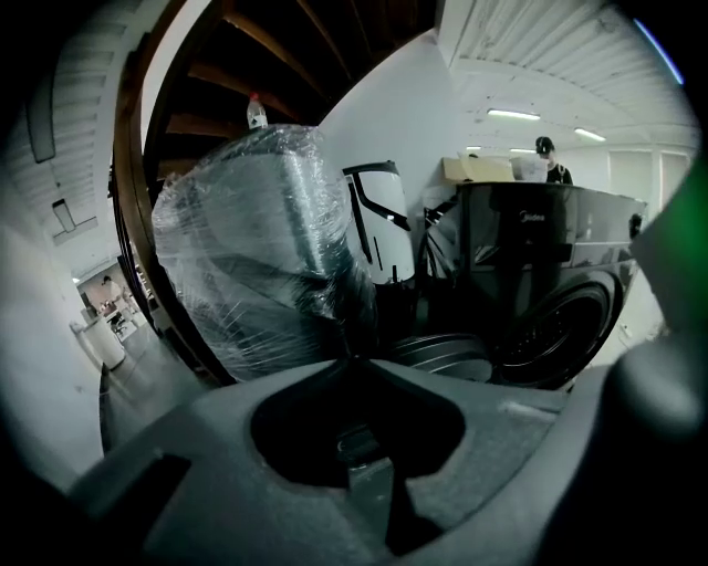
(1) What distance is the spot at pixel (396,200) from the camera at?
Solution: Approximately 41.1 in
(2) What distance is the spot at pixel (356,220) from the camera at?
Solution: Approximately 41.4 in
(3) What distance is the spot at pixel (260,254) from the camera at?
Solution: Approximately 13.1 in
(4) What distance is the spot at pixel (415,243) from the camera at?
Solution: Approximately 49.6 in
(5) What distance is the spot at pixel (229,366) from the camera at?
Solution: Approximately 21.6 in
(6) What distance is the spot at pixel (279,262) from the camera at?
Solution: Approximately 13.7 in
